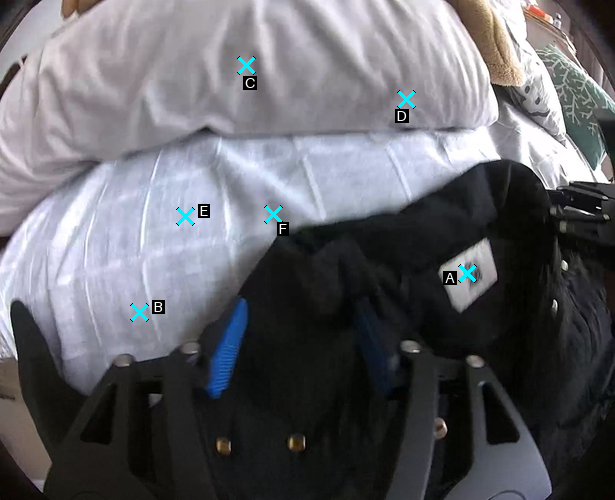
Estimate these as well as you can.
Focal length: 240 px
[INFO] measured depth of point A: 0.138 meters.
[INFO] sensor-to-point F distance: 0.171 meters.
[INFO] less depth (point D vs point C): Point C.
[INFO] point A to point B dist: 0.241 meters.
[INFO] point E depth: 0.166 meters.
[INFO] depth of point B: 0.140 meters.
